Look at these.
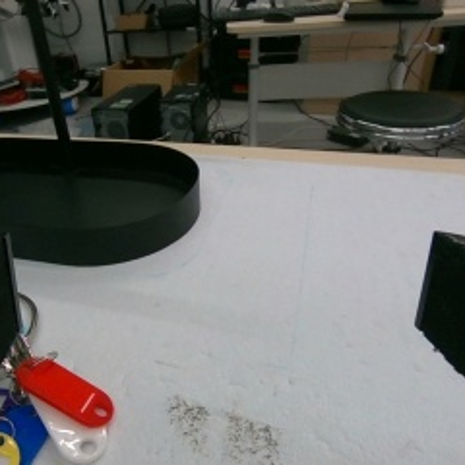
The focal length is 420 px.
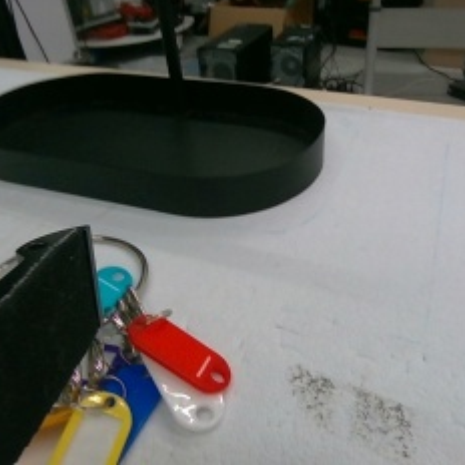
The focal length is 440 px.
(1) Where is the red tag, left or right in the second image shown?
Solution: left
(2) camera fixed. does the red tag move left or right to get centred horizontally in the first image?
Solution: right
